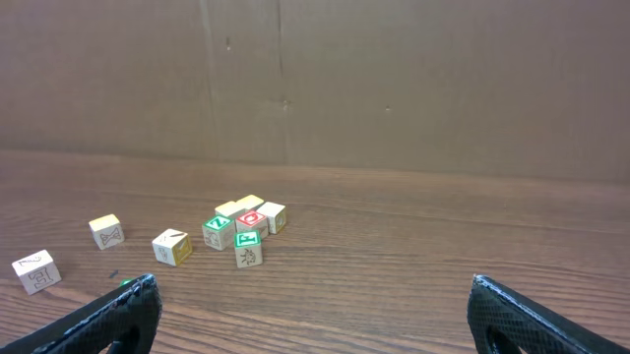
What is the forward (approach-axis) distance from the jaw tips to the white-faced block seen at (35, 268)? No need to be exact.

Looks like 19 centimeters.

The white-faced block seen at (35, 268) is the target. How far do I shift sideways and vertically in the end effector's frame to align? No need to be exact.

Move 30 centimeters left and 16 centimeters down.

